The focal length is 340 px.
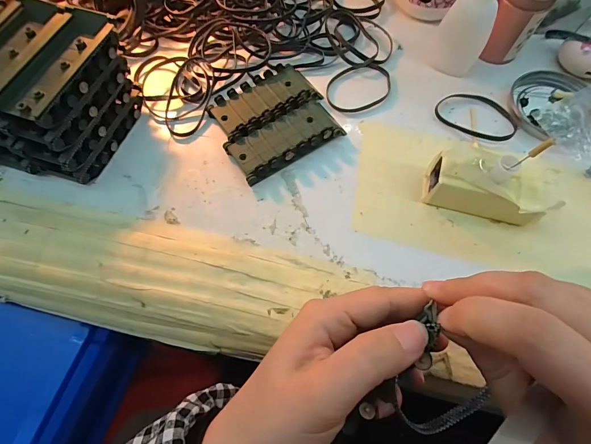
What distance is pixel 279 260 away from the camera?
245mm

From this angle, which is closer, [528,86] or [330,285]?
[330,285]

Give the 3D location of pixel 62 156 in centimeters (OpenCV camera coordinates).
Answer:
(-16.7, -4.7, 24.1)

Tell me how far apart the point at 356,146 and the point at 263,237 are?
114 millimetres

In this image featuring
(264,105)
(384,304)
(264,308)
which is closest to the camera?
(384,304)

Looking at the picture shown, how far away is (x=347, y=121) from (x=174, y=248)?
182 millimetres

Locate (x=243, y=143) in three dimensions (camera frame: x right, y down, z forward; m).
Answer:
(-0.043, -0.064, 0.276)

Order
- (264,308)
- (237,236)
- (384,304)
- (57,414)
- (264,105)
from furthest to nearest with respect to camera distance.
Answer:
(57,414) > (264,105) > (237,236) > (264,308) > (384,304)

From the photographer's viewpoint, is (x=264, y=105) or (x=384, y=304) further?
(x=264, y=105)

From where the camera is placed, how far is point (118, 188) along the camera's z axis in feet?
0.888

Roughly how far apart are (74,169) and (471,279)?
0.271 m

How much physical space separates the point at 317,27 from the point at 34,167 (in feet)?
0.947

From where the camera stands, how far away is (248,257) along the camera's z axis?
0.801ft

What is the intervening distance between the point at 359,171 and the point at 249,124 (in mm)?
99

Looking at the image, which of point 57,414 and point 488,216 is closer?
point 488,216

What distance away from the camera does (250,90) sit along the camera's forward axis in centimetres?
29.9

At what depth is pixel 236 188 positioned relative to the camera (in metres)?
0.272

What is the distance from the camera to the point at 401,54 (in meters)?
0.336

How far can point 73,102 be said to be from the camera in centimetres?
23.4

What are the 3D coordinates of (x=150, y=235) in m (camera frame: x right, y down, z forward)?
(-0.106, 0.010, 0.248)

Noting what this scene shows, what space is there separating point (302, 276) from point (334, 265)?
0.081 ft

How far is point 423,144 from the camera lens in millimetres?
292

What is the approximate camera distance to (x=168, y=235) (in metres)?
0.249
